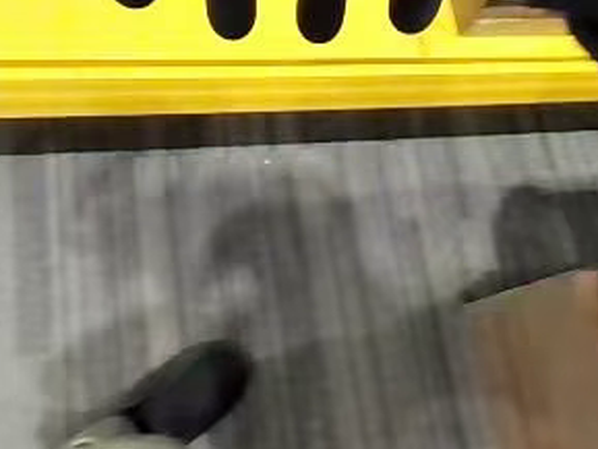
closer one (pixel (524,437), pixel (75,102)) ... Pixel (75,102).
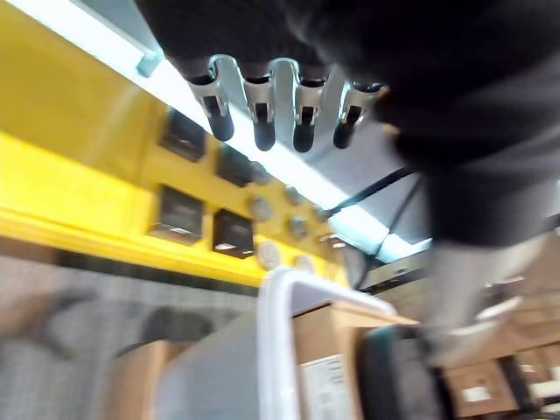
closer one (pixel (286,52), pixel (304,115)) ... Pixel (286,52).
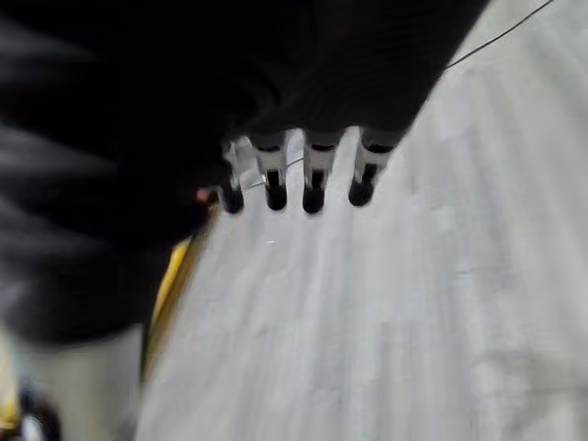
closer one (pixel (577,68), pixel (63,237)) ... Pixel (63,237).
